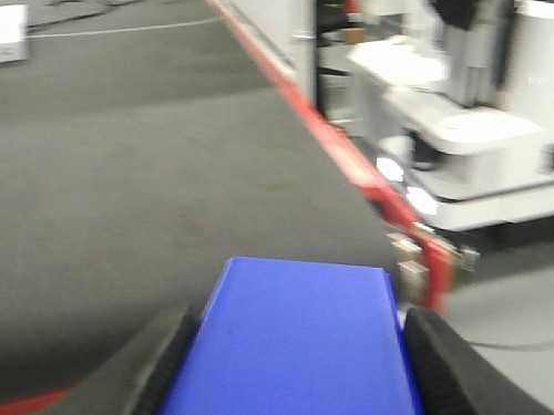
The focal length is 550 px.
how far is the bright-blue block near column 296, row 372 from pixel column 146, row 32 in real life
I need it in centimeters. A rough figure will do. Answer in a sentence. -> The straight-line distance between pixel column 146, row 32 and the bright-blue block near column 296, row 372 is 163 cm.
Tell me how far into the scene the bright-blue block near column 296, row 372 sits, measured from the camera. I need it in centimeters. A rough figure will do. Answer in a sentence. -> The distance from the camera to the bright-blue block near column 296, row 372 is 9 cm.
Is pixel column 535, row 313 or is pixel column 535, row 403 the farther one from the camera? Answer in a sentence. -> Looking at pixel column 535, row 313 and pixel column 535, row 403, the one further back is pixel column 535, row 313.
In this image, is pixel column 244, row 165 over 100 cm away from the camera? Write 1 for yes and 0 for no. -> 0
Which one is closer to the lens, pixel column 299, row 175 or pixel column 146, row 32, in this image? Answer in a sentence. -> The nearer to the camera, of pixel column 299, row 175 and pixel column 146, row 32, is pixel column 299, row 175.
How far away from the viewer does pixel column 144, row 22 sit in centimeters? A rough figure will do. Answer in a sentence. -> Relative to the camera, pixel column 144, row 22 sits at a depth of 174 cm.
